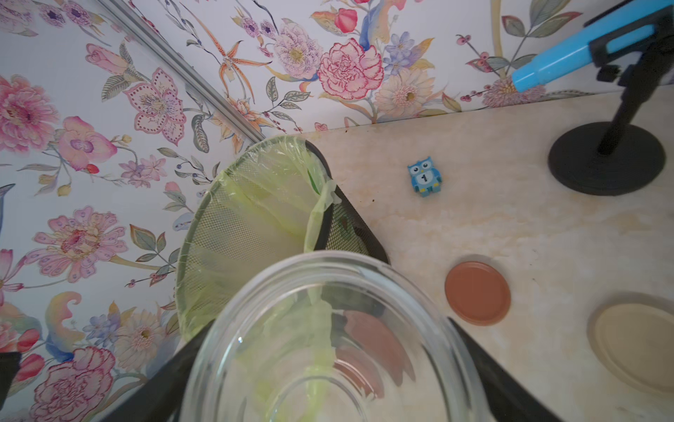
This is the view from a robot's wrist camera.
What's the camera's distance to pixel (529, 101)? In centimetres, please. Tell me briefly.
Pixel (529, 101) sits about 43.5 cm away.

Would you say pixel (262, 159) is behind pixel (441, 198), depth-wise, from the camera's view?
No

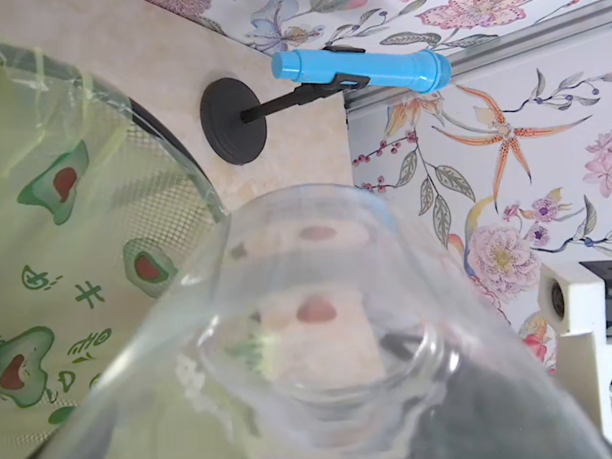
What's the camera's distance to pixel (421, 177)? In centimetres, please. Tell me briefly.
Pixel (421, 177) sits about 89.9 cm away.

Would you say pixel (77, 13) is behind pixel (373, 27), depth-wise, from the camera's view?
No

